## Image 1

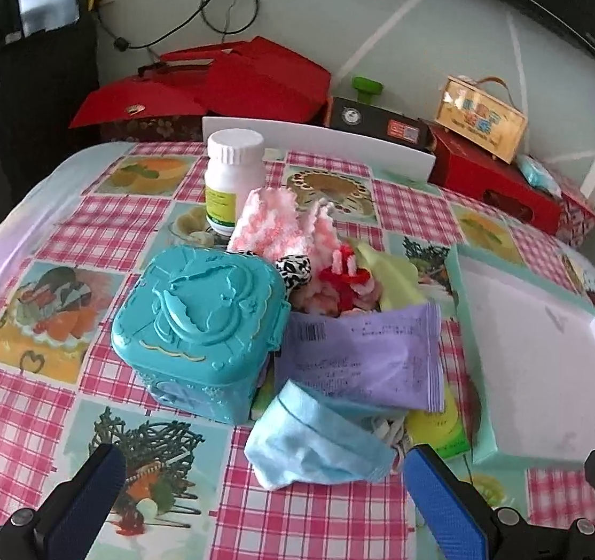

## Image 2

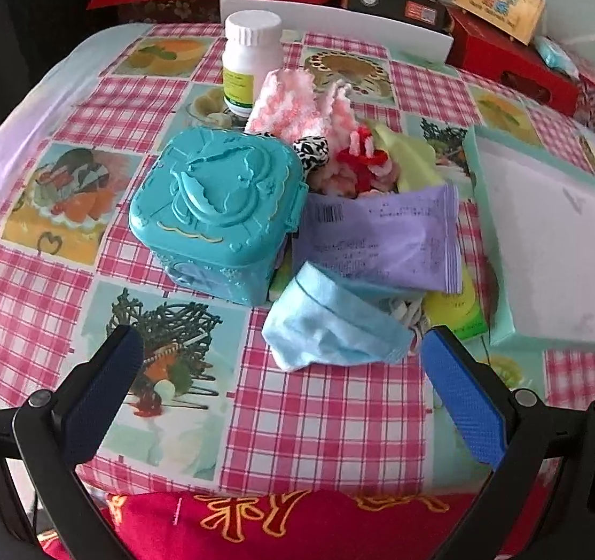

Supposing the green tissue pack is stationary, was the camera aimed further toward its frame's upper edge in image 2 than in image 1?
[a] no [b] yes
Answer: [a]
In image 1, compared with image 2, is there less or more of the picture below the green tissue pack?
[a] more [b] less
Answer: [b]
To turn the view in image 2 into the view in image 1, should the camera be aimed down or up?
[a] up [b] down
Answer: [a]
